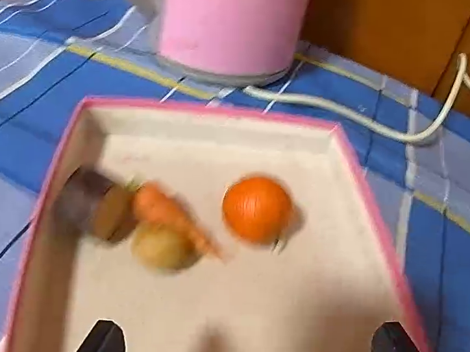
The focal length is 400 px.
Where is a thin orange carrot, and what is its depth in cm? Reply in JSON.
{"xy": [150, 206], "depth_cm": 21.1}
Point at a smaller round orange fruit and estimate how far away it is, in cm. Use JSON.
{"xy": [258, 206], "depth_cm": 21.7}
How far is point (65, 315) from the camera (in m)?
0.18
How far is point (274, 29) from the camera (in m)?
0.32
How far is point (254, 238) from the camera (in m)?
0.22
